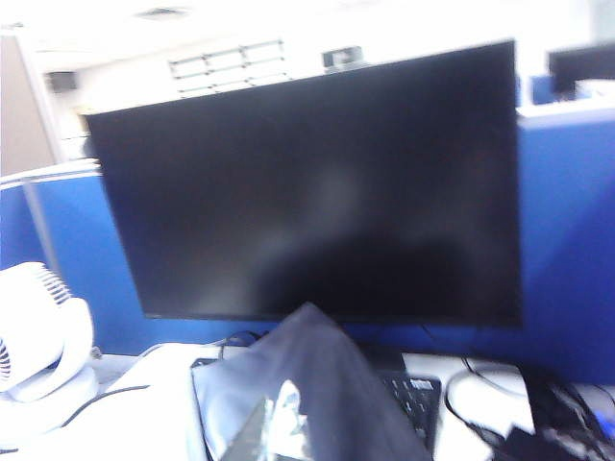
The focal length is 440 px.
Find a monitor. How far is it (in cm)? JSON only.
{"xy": [317, 192], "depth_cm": 61.3}
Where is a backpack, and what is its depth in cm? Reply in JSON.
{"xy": [317, 384], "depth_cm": 48.1}
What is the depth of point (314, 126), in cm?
58.3
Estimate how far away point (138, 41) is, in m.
4.220
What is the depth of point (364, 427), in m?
0.403
